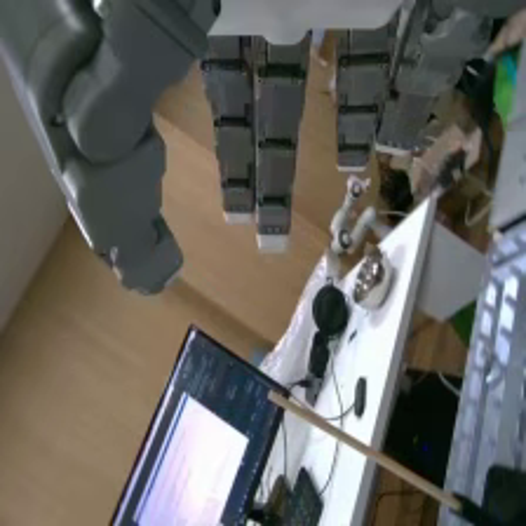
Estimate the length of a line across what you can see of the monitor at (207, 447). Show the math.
True size ≈ 31.6 cm
Edges: (152, 425), (261, 469)
Size in pixels = √((261 − 152)² + (469 − 425)²) = 118 px
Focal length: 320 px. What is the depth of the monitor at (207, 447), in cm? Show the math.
Distance = focal length × true size / size in pixels = 320 × 31.6 / 118 = 85.7 cm
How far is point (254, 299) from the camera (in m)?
2.59
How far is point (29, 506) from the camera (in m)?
2.24
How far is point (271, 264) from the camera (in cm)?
267.2
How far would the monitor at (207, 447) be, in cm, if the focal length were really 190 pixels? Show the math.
Distance = focal length × true size / size in pixels = 190 × 31.6 / 118 = 50.9 cm
